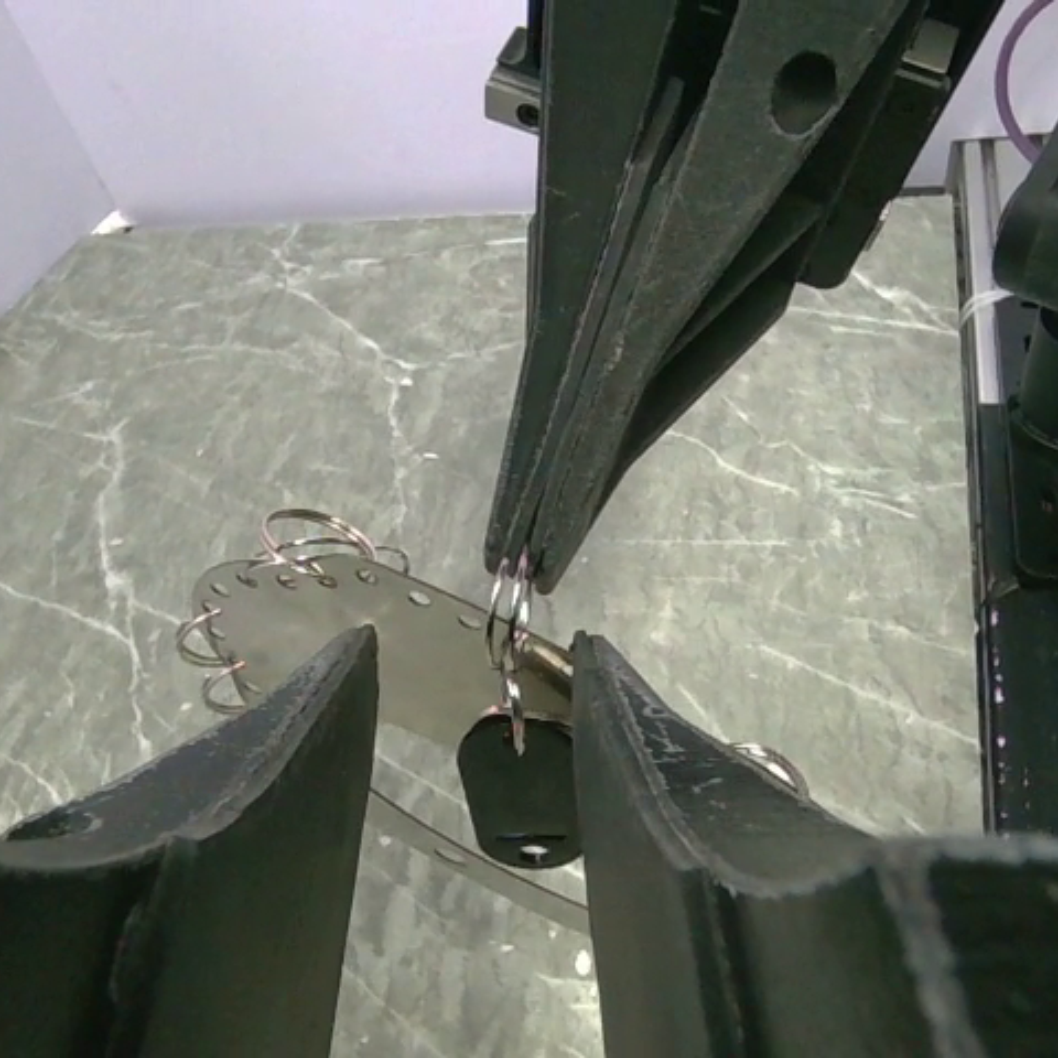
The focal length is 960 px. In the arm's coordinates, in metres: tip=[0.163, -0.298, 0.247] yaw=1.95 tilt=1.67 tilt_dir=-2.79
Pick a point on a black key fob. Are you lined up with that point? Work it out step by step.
Black key fob: pixel (519, 787)
Going straight down, the gripper lands at: (502, 717)
Error right in the picture ≈ 0.001 m
Error up in the picture ≈ -0.006 m
Picture right, in the arm's axes = (cos(yaw), sin(yaw)) = (cos(1.95), sin(1.95)) = (-0.370, 0.929)
Picture up, in the arm's axes = (-sin(yaw), cos(yaw)) = (-0.929, -0.370)
Move = error right × picture right + error up × picture up = 0.001 × (-0.370, 0.929) + (-0.006) × (-0.929, -0.370) = (0.005, 0.003) m
Goal = tip + move = (0.163, -0.298) + (0.005, 0.003) = (0.168, -0.295) m
Distance to move = √(0.005² + 0.003²) = 0.006 m
Lined up (within 0.02 m)? 0.006 < 0.02, so yes
